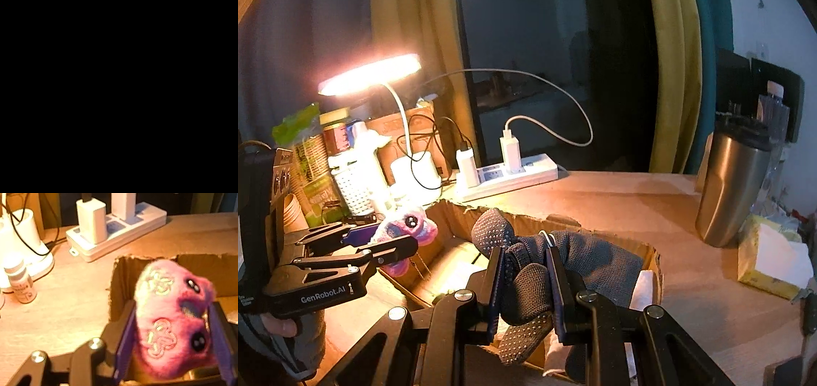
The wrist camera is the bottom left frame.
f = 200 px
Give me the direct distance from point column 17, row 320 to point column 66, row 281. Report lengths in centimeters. 9.1 cm
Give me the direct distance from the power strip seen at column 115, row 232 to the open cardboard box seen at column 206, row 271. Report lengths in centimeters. 16.4 cm
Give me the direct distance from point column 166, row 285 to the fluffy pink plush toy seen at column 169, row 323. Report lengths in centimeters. 2.6 cm
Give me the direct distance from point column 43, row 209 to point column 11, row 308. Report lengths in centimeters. 24.6 cm
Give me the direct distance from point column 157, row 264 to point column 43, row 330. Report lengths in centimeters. 16.6 cm
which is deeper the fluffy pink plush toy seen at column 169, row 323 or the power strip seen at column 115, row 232 the power strip
